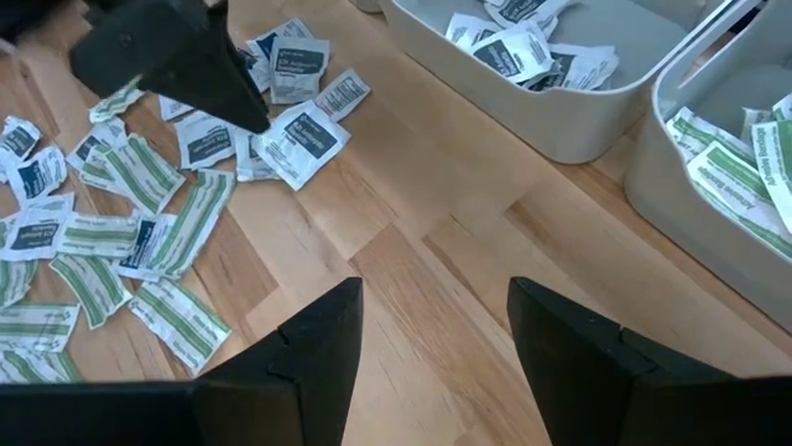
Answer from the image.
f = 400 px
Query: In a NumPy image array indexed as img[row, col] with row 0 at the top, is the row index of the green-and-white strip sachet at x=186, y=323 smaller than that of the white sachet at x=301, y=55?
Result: No
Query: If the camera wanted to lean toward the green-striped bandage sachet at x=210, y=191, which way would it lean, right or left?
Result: Left
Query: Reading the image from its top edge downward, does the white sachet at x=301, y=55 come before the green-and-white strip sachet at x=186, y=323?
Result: Yes
